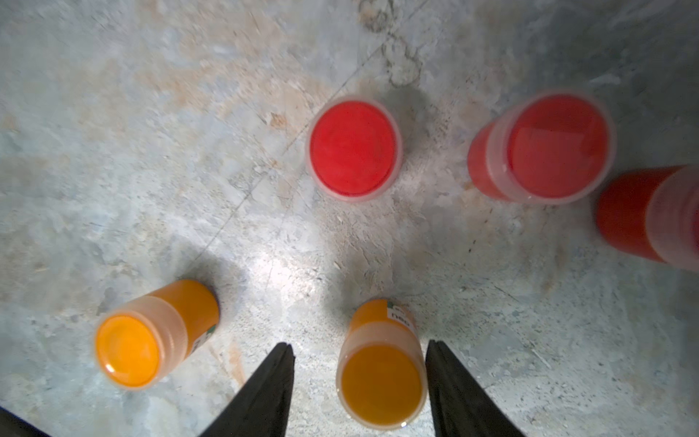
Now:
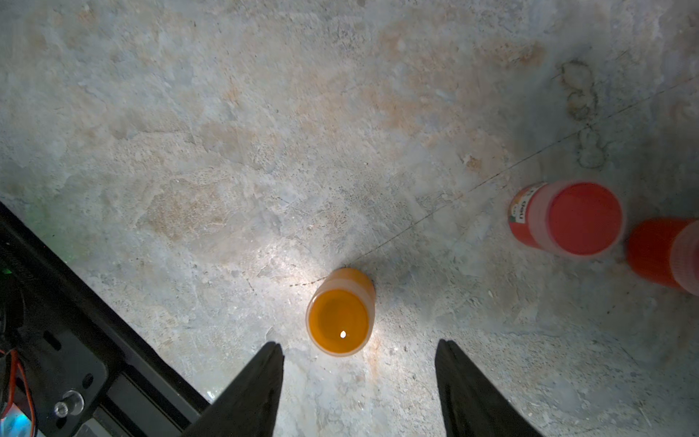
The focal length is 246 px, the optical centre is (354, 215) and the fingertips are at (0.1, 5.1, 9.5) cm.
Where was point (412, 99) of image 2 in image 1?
[192, 67]
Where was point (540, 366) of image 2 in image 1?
[412, 332]
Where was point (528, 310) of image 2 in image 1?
[382, 272]
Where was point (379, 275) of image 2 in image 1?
[216, 278]
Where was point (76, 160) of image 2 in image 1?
out of view
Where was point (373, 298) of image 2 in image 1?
[216, 305]
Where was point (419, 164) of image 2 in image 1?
[221, 140]
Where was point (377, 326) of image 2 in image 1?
[229, 336]
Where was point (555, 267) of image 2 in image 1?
[398, 215]
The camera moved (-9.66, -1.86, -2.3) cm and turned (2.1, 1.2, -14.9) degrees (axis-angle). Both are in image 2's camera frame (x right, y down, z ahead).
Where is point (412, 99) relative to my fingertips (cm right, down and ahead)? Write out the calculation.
Same point in image 1: (192, 67)
Lens distortion: small
Corrected for the turn = (192, 67) rotated by (-2.1, -1.2, 14.9) degrees = (231, 41)
Parallax in x = 231 - 412 = -181 px
Pixels from centre = 231 - 354 = -123 px
Depth = (focal length × move right - pixels from centre × move ahead) / parallax = (246 × (-9.66) - (-123) × (-2.3)) / (-181) = (-2376.36 - 282.9) / (-181) = -2659.26 / (-181) = 14.7 cm
Right of the camera ≈ 3.5 cm
Down from the camera ≈ -6.5 cm
From the fingertips = (right, down, depth) - fingertips = (3.5, -6.5, 14.7) - (0.1, 5.1, 9.5) = (3.4, -11.6, 5.2) cm
If I closed now, would that point be between the fingertips? no
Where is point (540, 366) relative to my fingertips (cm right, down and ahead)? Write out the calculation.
Same point in image 1: (412, 332)
Lens distortion: small
Corrected for the turn = (412, 332) rotated by (-2.1, -1.2, 14.9) degrees = (374, 353)
Parallax in x = 374 - 540 = -166 px
Pixels from centre = 374 - 354 = 20 px
Depth = (focal length × move right - pixels from centre × move ahead) / parallax = (246 × (-9.66) - 20 × (-2.3)) / (-166) = (-2376.36 - (-46)) / (-166) = -2330.36 / (-166) = 14.0 cm
Right of the camera ≈ 10.6 cm
Down from the camera ≈ 8.0 cm
From the fingertips = (right, down, depth) - fingertips = (10.6, 8.0, 14.0) - (0.1, 5.1, 9.5) = (10.5, 2.9, 4.5) cm
If I closed now, would that point be between the fingertips? no
